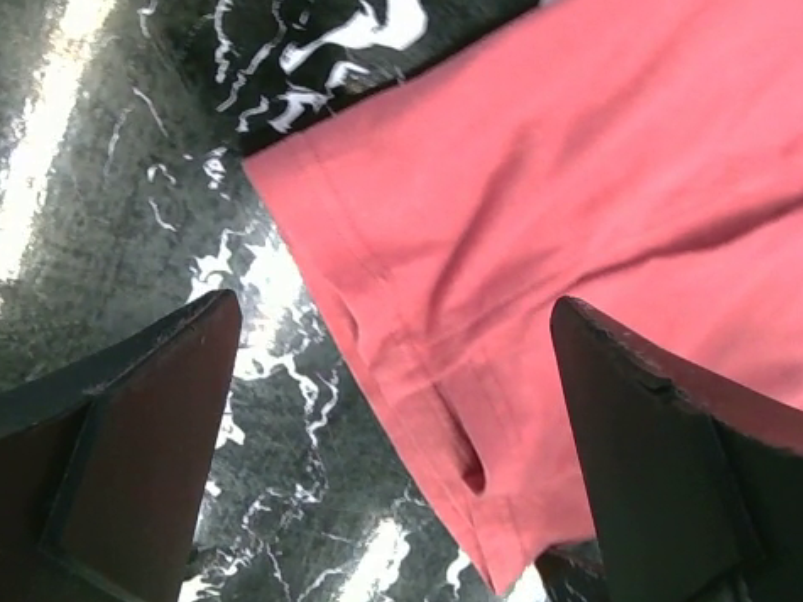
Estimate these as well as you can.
Query: How far in front of the end effector tip, along its axis, is the cloth seen at (x=695, y=147)?
A: 2.8cm
B: 20.4cm
C: 10.6cm
D: 5.5cm
Result: C
Query: How far is the cloth seen at (x=695, y=147) laterally from where the fingertips are?
A: 11.5cm right
B: 11.5cm left
Result: A
